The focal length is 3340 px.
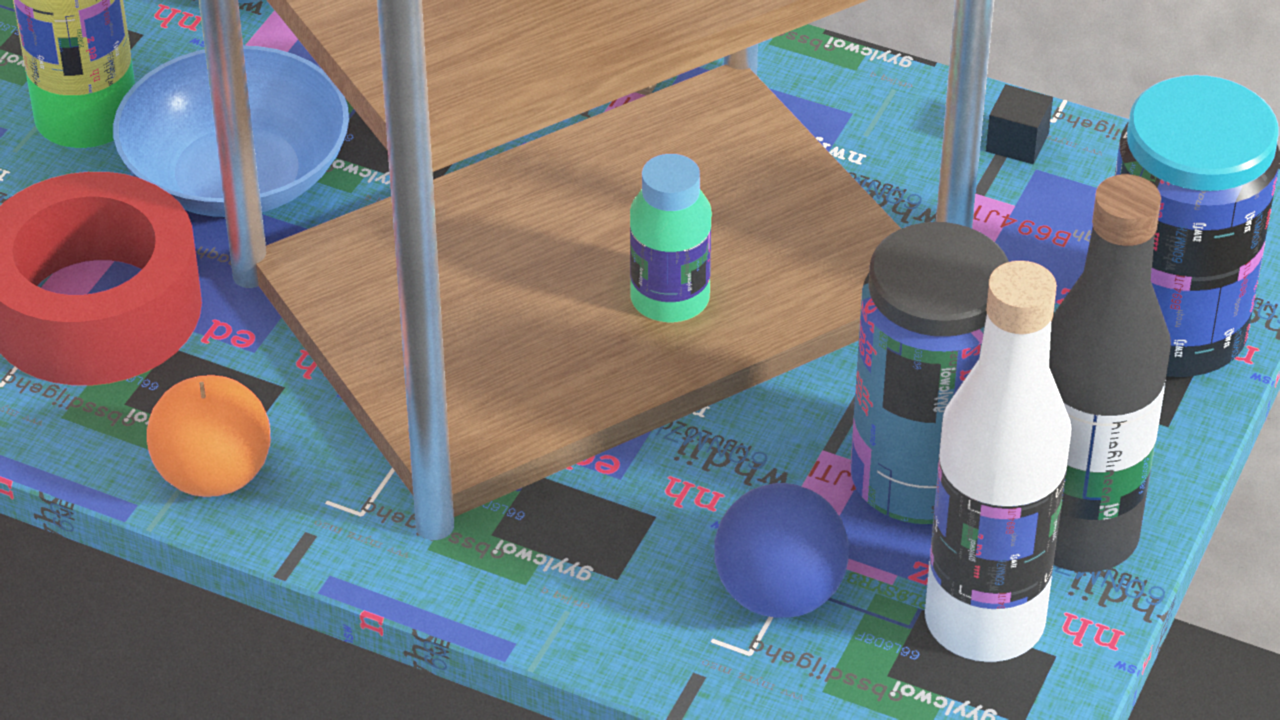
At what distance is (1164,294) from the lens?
1.734m

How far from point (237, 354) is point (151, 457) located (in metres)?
0.108

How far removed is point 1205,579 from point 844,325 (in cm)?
84.6

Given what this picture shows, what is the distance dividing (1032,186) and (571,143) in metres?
0.261

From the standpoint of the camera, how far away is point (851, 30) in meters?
2.328

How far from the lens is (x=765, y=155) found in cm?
188.0

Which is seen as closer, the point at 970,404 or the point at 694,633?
the point at 970,404

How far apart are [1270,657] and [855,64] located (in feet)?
2.650

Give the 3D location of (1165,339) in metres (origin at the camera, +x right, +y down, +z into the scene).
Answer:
(0.251, -0.010, 1.598)

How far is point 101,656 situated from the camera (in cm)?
256.5

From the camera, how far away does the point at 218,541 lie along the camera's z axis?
170.2cm

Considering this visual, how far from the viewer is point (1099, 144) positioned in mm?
1911

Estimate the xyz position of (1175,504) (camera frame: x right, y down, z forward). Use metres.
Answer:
(0.275, 0.074, 1.719)

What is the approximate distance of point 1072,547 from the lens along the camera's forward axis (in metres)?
1.675

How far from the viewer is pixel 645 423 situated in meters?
1.749

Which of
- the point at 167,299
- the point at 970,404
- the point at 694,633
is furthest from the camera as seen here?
the point at 167,299

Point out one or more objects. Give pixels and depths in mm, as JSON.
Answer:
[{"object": "bottle", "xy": [1110, 379], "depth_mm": 1588}, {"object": "jar", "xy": [1204, 209], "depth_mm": 1687}]

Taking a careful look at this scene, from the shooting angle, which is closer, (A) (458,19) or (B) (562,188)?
(A) (458,19)
